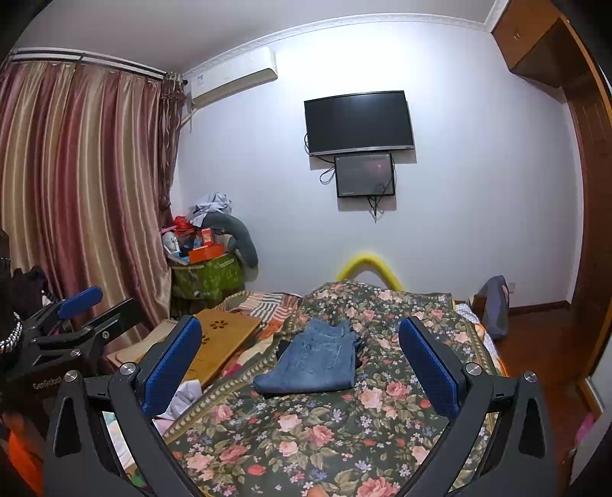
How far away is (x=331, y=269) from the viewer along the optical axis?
1.795m

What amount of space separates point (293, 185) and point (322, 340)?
4.292 feet

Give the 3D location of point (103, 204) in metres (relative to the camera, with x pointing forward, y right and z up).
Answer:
(1.189, -1.363, 0.344)

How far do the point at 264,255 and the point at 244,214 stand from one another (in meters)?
0.382

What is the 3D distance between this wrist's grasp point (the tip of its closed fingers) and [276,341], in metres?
0.732

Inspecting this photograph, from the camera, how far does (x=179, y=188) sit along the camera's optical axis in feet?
6.856

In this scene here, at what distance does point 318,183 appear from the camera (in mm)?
1665

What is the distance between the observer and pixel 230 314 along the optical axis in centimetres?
105.1

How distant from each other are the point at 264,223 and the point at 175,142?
4.066 feet

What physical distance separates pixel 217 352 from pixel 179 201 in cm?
183.7

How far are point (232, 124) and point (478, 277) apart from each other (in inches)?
93.11

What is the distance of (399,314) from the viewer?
794 mm

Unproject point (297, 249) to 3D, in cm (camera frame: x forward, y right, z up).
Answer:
(184.6, -1.8, 3.4)

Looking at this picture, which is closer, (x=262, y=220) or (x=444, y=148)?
(x=444, y=148)

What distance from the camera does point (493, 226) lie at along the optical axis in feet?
4.207

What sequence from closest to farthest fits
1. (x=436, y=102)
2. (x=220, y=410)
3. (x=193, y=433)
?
(x=193, y=433) < (x=220, y=410) < (x=436, y=102)

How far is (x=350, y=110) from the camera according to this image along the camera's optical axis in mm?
1384

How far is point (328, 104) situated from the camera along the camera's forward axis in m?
1.422

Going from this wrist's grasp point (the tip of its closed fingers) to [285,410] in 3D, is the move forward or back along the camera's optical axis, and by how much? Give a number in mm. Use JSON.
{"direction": "forward", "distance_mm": 286}

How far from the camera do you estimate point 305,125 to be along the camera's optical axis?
1.577 metres

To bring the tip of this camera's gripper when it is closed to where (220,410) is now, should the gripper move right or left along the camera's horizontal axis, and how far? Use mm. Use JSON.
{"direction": "left", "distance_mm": 191}

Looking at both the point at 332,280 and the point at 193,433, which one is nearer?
the point at 193,433

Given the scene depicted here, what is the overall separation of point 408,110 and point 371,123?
312mm

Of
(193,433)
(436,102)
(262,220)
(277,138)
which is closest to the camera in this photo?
(193,433)

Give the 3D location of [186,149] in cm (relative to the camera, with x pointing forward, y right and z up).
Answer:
(197.5, -111.5, 103.8)

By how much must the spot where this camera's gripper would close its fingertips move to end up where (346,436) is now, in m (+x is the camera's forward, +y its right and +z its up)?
(0.204, 0.085, -0.299)

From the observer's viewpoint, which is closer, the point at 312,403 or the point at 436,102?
the point at 312,403
